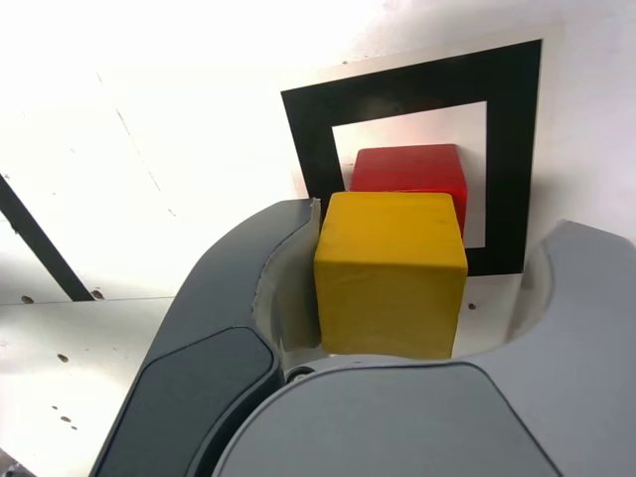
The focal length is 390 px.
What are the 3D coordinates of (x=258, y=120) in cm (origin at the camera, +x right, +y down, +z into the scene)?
(-2.5, -5.2, 16.9)

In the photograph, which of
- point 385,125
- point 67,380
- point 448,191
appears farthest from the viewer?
point 67,380

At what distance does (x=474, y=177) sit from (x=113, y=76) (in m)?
0.164

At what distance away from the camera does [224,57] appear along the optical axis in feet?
0.512

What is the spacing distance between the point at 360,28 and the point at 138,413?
140 mm

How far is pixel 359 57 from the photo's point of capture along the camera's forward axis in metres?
0.147

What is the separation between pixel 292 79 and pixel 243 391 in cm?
12.9

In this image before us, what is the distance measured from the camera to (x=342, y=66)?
150mm

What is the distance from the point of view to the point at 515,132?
153mm

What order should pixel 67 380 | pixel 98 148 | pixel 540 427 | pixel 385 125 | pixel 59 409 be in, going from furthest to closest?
pixel 59 409 > pixel 67 380 > pixel 98 148 > pixel 385 125 > pixel 540 427

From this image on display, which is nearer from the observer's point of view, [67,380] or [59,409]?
[67,380]

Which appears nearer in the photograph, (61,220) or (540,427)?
(540,427)

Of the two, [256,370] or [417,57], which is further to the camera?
[417,57]

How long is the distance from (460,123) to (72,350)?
328 millimetres

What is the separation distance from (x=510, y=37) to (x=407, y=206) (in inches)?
2.93

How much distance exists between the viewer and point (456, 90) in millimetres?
148

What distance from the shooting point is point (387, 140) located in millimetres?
164

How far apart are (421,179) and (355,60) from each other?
0.175 feet

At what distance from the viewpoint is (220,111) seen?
0.170 m

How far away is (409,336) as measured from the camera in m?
0.112

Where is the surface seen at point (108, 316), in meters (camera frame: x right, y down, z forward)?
(-0.146, 0.055, 0.273)

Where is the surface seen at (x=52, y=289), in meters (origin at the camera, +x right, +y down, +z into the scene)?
(-0.183, 0.035, 0.267)

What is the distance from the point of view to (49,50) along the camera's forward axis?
16.7cm
